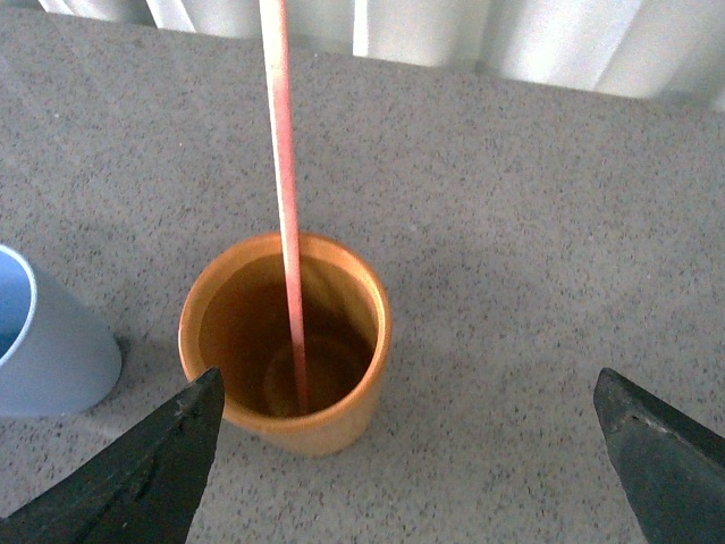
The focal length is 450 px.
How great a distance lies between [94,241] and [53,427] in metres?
0.14

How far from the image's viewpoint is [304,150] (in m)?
0.38

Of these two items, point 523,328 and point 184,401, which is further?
point 523,328

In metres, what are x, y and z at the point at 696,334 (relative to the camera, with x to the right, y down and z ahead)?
(0.225, 0.042, 0.301)

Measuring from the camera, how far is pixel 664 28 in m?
0.34

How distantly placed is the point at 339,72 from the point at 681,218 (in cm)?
31.0

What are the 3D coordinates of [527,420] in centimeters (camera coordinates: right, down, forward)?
(10.2, 9.2, 27.7)

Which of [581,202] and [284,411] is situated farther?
[581,202]

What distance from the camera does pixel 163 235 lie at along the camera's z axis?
0.34m

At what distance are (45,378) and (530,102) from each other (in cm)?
40.6

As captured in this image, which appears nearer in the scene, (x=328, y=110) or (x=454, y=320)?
(x=454, y=320)

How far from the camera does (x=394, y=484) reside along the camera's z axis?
263mm

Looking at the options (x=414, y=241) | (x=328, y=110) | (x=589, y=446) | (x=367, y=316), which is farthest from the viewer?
(x=328, y=110)

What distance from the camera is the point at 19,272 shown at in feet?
0.74

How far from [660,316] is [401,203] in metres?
0.20

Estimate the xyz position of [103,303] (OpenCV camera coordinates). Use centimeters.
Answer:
(-18.3, 2.2, 31.6)

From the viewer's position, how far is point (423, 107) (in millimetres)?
397

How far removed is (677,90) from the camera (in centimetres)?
40.1

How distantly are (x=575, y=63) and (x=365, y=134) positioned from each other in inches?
7.47

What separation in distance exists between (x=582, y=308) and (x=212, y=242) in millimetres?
269

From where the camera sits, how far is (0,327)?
256 mm

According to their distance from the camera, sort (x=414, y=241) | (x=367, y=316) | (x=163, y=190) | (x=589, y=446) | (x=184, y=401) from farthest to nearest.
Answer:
(x=163, y=190)
(x=414, y=241)
(x=589, y=446)
(x=367, y=316)
(x=184, y=401)

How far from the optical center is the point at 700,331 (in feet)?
0.99
